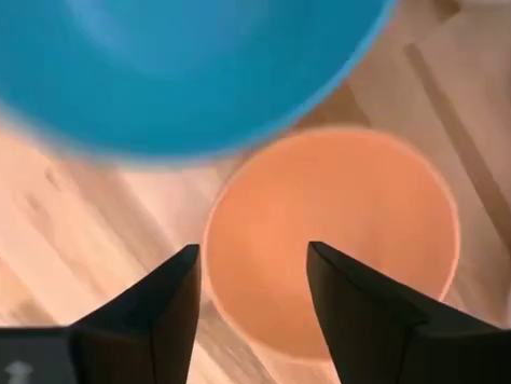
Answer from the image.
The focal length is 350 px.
Robot, how far forward along the approach axis is the orange bowl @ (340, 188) from your fingertips, in m? Answer in a sentence.
To be level with the orange bowl, the gripper must still advance 0.148 m.
Which way is the orange bowl from the fingertips, left or right, and how far, in m? Answer in a sentence.
With respect to the gripper tips, the lateral displacement of the orange bowl is 0.078 m right.
